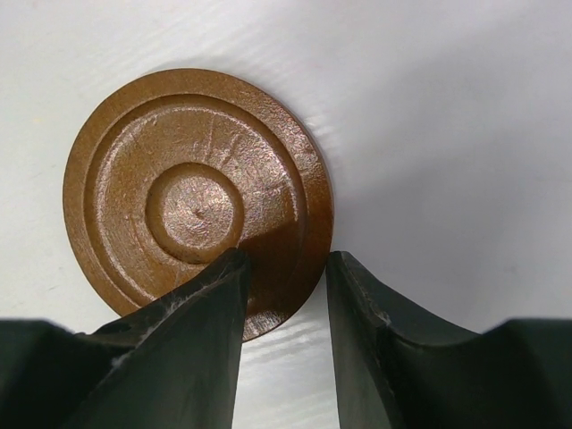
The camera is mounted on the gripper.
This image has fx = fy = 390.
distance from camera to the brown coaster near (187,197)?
14.9cm
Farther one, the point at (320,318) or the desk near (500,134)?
the point at (320,318)
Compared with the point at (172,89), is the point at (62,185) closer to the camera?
no
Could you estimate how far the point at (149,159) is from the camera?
14.8cm
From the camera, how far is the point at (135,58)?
15.4cm
